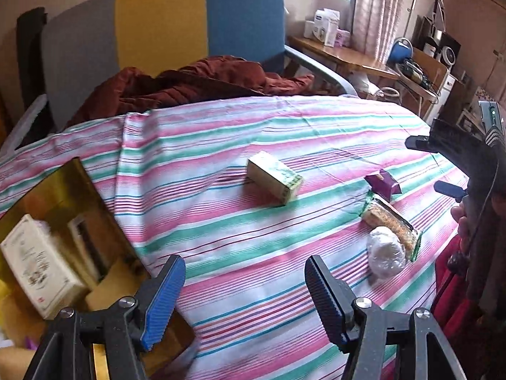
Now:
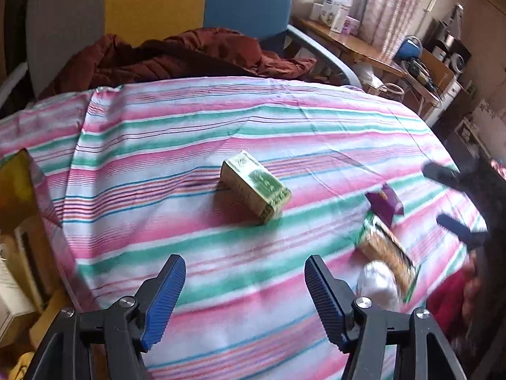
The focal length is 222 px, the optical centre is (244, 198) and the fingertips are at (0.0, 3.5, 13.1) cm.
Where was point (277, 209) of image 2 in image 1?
[293, 191]
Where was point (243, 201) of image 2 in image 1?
[267, 188]
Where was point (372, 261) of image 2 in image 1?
[376, 227]
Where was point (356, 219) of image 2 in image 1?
[359, 199]
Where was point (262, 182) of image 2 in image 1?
[280, 172]
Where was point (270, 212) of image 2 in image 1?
[288, 194]
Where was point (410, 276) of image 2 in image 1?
[413, 238]
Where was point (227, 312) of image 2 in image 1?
[262, 271]
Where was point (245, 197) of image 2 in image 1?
[268, 185]
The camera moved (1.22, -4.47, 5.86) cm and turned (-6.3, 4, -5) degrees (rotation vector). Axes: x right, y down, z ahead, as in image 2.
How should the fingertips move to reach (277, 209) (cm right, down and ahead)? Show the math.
Match in image 1: (293, 191)
Lens distortion: small
Without the rotation = (293, 191) rotated by (6.3, -4, 5) degrees = (279, 170)
Shift in y = 170 - 209 = -39 px
Pixels from centre = 170 - 198 = -28 px
Depth = (focal length · move down - pixels from centre · move ahead) / shift = (222 · (-4.47) - (-28) · 5.86) / (-39) = (-992.34 - (-164.08)) / (-39) = -828.26 / (-39) = 21.2 cm
Right of the camera = (x - centre x) · depth / focal length = (277 - 244) · 21.2 / 222 = 3.2 cm
Down from the camera = (y - centre y) · depth / focal length = (209 - 198) · 21.2 / 222 = 1.1 cm
Offset = (right, down, depth) - fingertips = (3.2, 1.1, 21.2) - (0.0, 3.5, 13.1) = (3.2, -2.4, 8.1) cm
Is that point where the fingertips would close? no
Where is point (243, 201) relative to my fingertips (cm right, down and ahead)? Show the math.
Match in image 1: (267, 188)
Lens distortion: small
Without the rotation = (267, 188) rotated by (6.3, -4, 5) degrees = (253, 165)
Shift in y = 165 - 201 = -36 px
Pixels from centre = 165 - 198 = -33 px
Depth = (focal length · move down - pixels from centre · move ahead) / shift = (222 · (-4.47) - (-33) · 5.86) / (-36) = (-992.34 - (-193.38)) / (-36) = -798.96 / (-36) = 22.2 cm
Right of the camera = (x - centre x) · depth / focal length = (243 - 244) · 22.2 / 222 = -0.1 cm
Down from the camera = (y - centre y) · depth / focal length = (201 - 198) · 22.2 / 222 = 0.3 cm
Offset = (right, down, depth) - fingertips = (-0.1, 0.3, 22.2) - (0.0, 3.5, 13.1) = (-0.1, -3.2, 9.1) cm
Is that point where the fingertips would close? no
